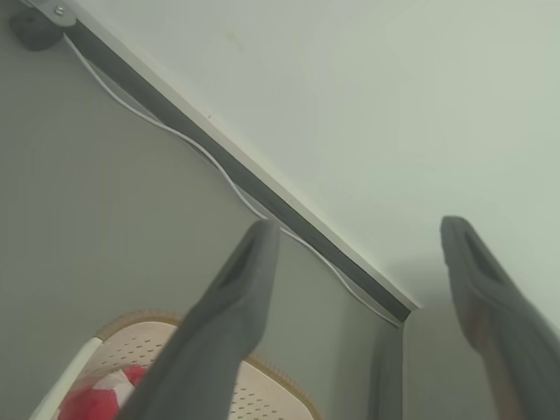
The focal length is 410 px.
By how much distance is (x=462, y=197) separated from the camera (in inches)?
27.49

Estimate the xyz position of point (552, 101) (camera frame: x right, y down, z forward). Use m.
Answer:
(0.407, -0.165, 0.539)

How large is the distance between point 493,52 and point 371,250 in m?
0.46

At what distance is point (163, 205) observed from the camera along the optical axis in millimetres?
684

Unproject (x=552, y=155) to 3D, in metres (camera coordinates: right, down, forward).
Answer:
(0.444, -0.090, 0.591)

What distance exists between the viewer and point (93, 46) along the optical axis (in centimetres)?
70.3

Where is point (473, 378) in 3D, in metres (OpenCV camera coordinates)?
(0.290, 0.257, 0.576)

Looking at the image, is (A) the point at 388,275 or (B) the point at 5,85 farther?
(A) the point at 388,275

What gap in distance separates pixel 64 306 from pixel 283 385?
270mm

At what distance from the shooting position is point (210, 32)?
643 mm

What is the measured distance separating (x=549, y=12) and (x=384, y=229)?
0.47 meters

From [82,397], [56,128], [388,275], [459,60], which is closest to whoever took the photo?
[82,397]

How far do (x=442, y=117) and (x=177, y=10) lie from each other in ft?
1.42

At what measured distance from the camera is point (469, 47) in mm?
532

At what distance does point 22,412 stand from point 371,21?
610mm

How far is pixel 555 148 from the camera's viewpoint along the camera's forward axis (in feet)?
1.91

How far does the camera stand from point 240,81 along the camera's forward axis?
68.0 cm

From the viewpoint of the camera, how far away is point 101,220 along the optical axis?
60.9 cm

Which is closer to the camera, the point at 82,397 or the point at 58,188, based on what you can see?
the point at 82,397

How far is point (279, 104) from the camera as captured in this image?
0.69 meters

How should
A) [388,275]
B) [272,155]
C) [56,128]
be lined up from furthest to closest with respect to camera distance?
[388,275], [272,155], [56,128]

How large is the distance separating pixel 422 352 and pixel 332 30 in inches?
21.72

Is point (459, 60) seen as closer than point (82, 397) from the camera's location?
No
